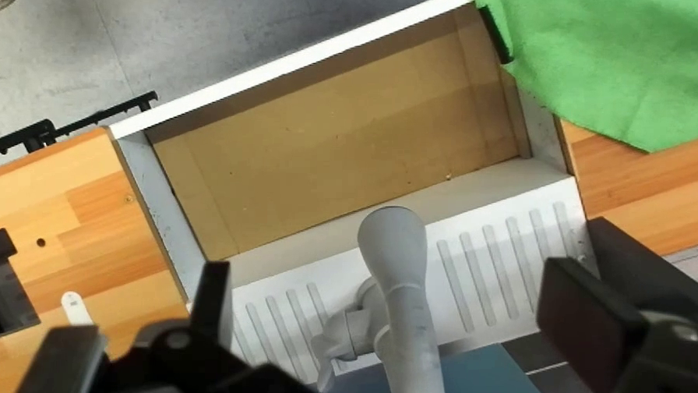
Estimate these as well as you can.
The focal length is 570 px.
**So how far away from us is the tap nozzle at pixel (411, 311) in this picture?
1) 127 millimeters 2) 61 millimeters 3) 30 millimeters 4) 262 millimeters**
4)

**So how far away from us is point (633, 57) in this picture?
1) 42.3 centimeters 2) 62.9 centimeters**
1)

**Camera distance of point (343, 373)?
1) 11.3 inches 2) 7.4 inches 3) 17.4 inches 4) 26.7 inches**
3)

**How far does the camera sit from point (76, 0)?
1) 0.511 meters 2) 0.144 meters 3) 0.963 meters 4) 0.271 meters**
3)

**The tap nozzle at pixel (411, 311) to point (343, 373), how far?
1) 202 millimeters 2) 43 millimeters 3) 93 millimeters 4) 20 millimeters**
1)

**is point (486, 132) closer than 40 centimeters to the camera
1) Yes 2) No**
2)

